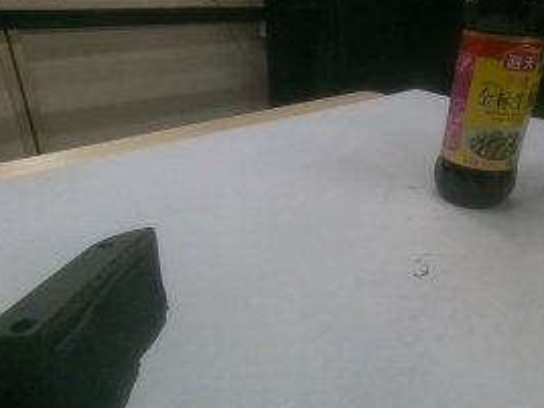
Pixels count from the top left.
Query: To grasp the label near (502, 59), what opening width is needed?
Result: 0.057 m
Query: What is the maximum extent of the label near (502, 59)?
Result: 0.095 m
